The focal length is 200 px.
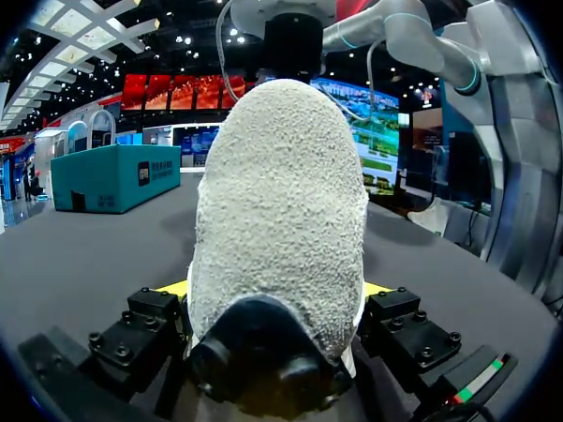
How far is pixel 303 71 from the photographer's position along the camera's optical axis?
174 mm

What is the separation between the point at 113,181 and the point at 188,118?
214.70 inches

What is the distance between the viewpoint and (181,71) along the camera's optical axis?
161.03 inches

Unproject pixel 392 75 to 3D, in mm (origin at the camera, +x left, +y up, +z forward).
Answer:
(-2871, 3484, 3618)

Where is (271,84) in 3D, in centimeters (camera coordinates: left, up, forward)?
(0.4, 4.6, 6.2)

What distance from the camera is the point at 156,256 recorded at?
185 mm

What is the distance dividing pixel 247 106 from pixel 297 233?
0.149 feet

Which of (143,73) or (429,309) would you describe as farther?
(143,73)

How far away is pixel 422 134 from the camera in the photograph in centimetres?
373.2

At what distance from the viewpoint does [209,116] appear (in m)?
4.74

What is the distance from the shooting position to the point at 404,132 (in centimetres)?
434.2

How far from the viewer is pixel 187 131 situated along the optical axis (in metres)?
4.74

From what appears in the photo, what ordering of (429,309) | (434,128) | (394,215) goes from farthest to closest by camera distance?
(434,128) > (394,215) > (429,309)

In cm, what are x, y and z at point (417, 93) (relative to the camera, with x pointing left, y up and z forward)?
(-357.6, 309.0, 361.3)

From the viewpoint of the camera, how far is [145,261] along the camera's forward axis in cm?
17.2

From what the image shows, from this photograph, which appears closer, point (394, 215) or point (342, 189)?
point (342, 189)

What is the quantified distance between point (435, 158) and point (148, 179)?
255.7 centimetres

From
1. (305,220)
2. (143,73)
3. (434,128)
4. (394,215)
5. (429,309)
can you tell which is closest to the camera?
(305,220)

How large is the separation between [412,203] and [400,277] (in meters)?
4.15

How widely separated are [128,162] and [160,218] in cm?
15.4

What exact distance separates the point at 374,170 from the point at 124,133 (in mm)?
6345

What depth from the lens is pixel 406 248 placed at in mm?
232

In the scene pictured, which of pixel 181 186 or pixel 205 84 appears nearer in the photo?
pixel 181 186
